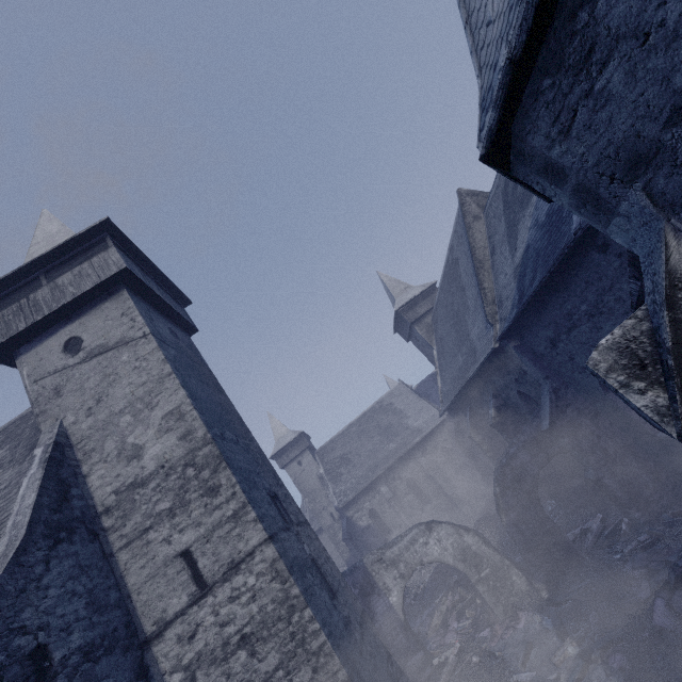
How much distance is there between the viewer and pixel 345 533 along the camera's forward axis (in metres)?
29.2

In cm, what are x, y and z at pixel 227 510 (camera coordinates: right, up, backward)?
(-215, -321, -645)

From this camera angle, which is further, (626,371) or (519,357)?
(519,357)

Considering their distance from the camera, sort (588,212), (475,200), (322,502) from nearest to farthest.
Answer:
(588,212), (475,200), (322,502)

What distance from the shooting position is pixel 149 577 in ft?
20.2

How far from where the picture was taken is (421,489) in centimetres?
3097

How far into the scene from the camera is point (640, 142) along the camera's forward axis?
2.34 meters

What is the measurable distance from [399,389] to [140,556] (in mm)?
33467

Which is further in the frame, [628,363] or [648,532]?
[648,532]

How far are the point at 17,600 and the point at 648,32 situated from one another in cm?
846

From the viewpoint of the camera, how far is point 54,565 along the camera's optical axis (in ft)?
17.3

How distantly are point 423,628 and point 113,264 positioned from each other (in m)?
19.9

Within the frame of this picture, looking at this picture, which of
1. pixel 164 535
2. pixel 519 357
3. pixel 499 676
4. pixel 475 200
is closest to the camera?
pixel 164 535

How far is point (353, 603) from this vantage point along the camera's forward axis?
793cm

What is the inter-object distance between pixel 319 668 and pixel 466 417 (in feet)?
62.2

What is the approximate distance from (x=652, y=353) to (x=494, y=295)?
1193 centimetres

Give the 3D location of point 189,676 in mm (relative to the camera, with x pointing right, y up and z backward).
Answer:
(-2472, -5455, -5551)

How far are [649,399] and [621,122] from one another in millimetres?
1988

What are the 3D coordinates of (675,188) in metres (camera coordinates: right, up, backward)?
(2.28, 1.04, -2.33)

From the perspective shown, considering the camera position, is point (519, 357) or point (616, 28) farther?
point (519, 357)

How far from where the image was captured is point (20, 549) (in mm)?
5000

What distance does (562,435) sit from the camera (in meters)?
11.5

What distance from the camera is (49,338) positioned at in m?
8.45
